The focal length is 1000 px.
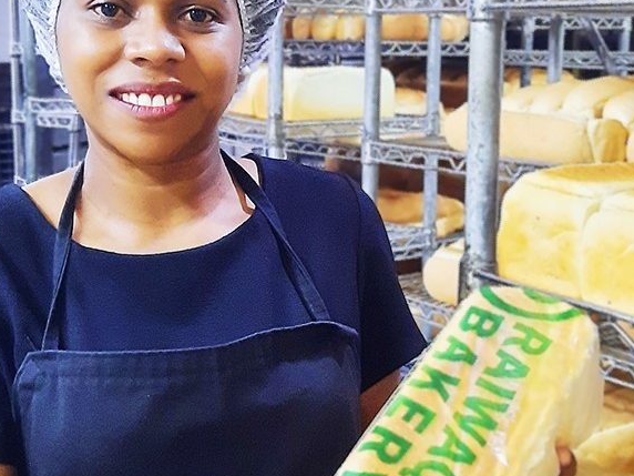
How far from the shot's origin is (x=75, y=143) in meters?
4.32

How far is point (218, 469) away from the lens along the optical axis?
114cm

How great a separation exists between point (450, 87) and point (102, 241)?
3405 millimetres

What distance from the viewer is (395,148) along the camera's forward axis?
2755 millimetres

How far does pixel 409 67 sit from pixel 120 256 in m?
3.76

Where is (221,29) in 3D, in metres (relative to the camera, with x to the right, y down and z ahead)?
(-0.11, -0.24, 1.16)

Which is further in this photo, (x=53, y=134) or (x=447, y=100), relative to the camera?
(x=53, y=134)

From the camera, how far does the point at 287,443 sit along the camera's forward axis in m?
1.18

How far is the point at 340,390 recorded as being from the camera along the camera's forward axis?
1.24 metres

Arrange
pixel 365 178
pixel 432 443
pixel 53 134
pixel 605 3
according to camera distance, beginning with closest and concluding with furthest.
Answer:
pixel 432 443 → pixel 605 3 → pixel 365 178 → pixel 53 134

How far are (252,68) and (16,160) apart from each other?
356 centimetres

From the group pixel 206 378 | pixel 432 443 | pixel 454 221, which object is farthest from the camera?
pixel 454 221

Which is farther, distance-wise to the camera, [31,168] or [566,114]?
[31,168]

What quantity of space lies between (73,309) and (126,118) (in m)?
0.23

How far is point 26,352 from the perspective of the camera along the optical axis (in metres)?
1.12

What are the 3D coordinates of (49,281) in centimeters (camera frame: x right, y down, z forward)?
(-31, 5, 117)

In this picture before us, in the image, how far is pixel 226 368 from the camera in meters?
1.15

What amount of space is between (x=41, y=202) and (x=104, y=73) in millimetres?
202

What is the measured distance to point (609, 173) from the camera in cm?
157

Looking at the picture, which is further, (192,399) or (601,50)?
(601,50)

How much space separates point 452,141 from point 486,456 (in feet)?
6.13

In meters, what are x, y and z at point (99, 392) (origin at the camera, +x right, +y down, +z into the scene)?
(-0.24, 0.17, 1.11)

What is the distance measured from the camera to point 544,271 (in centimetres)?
154
